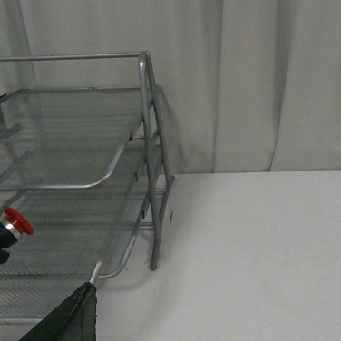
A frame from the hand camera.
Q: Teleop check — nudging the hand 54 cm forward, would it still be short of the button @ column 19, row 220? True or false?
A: false
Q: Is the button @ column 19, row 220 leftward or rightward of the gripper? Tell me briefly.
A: Left for the button @ column 19, row 220.
